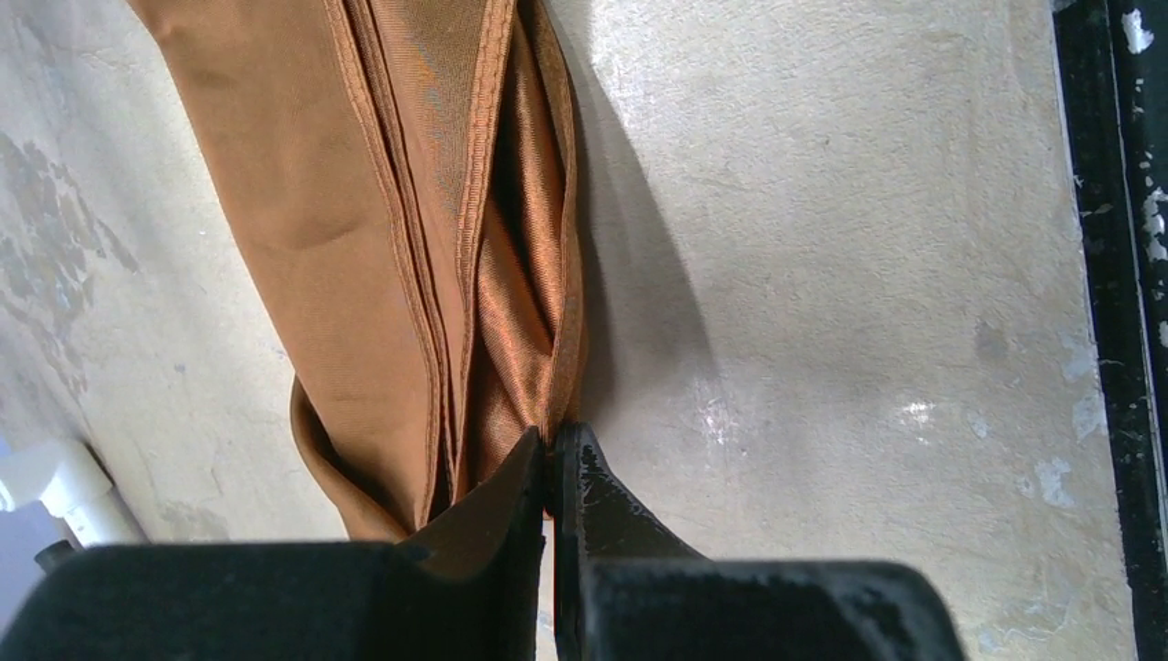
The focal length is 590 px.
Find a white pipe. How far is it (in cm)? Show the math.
Pixel: (50, 474)
Opposite edges: (73, 442), (73, 530)
Apparent size = 530 − 442 = 88 px
Real size ≈ 5.7 cm
Distance = focal length × real size / apparent size = 590 × 5.7 / 88 = 38.2 cm
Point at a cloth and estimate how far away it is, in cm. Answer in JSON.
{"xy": [379, 109], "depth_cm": 18.1}
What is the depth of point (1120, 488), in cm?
13.0
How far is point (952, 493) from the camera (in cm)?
14.7
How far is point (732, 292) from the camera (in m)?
0.155
